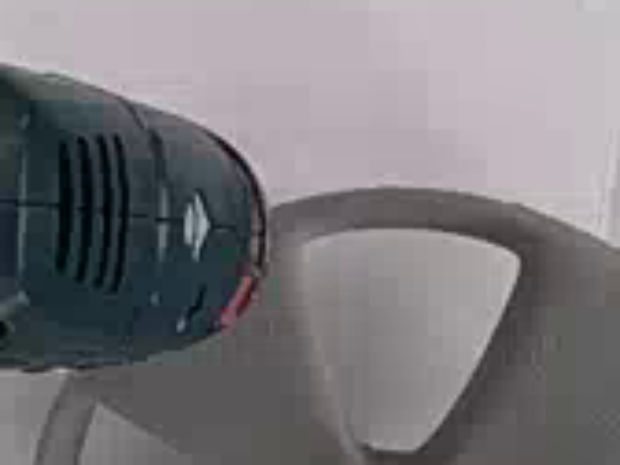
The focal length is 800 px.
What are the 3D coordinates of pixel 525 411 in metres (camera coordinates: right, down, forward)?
(0.073, 0.062, 0.298)

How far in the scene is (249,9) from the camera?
1.206 feet

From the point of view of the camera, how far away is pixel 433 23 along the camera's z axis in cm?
38.2

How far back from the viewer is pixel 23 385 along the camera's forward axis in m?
0.374

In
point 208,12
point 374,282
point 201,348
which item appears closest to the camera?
point 201,348

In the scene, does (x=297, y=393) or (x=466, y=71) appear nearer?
(x=297, y=393)

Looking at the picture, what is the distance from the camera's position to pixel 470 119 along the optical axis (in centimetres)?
39.0

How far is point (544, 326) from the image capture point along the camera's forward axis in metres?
0.292

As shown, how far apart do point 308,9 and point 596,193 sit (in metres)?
0.159

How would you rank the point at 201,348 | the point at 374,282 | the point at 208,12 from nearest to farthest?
1. the point at 201,348
2. the point at 208,12
3. the point at 374,282

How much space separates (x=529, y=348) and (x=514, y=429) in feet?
0.101

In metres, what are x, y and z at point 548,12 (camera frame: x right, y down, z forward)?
(0.105, -0.100, 0.389)

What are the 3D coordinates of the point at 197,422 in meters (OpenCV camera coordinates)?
(-0.043, 0.071, 0.296)

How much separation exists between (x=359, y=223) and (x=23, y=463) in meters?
0.210

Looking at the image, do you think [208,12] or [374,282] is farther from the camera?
[374,282]

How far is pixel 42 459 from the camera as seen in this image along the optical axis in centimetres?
30.7

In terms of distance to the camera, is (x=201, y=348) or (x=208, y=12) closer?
(x=201, y=348)

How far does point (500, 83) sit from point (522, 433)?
16.6 cm

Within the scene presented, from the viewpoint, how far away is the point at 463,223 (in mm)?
309

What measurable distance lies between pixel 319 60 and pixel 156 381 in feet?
0.556

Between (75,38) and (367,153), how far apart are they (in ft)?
0.480

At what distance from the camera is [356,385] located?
0.393 meters

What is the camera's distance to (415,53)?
38.2cm
